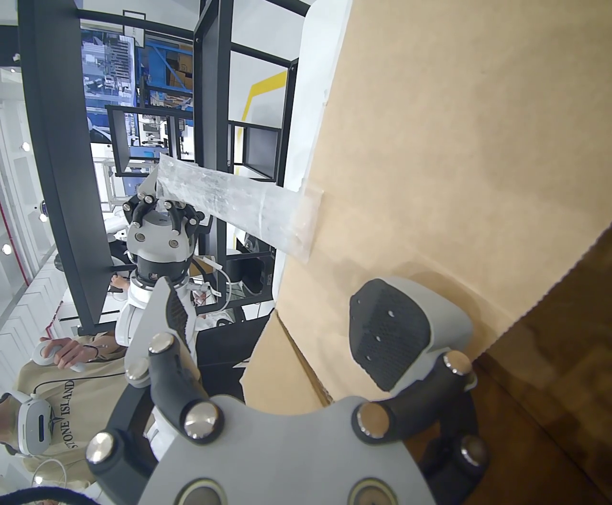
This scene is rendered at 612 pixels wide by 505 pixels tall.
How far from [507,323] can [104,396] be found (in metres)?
1.007

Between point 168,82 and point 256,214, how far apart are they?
130.69 inches

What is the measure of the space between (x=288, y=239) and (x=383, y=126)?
84mm

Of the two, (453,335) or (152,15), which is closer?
(453,335)

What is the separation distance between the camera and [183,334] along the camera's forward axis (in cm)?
9.1

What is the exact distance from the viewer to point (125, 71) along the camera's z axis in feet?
7.436

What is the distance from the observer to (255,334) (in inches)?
36.21

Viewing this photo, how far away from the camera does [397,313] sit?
82 millimetres

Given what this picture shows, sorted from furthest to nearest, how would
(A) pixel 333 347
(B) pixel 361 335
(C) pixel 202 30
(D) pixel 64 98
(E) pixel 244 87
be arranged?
(E) pixel 244 87
(C) pixel 202 30
(D) pixel 64 98
(A) pixel 333 347
(B) pixel 361 335

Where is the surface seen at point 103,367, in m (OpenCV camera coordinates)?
(-0.658, 0.390, 0.724)

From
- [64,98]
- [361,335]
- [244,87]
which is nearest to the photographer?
[361,335]

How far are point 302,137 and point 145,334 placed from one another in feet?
1.366

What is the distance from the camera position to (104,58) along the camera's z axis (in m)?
2.151

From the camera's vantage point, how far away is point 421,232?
0.088 metres

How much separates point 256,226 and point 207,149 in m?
0.588

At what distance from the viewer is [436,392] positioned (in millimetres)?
63

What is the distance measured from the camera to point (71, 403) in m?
0.643

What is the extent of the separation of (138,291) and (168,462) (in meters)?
0.316

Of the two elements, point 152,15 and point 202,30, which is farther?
point 152,15

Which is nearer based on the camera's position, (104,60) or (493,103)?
(493,103)

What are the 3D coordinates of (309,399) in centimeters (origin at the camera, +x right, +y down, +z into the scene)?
(0.4, 10.5, 15.9)

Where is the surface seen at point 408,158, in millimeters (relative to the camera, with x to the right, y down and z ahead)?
(41, -35, 87)

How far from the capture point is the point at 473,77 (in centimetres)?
6.5
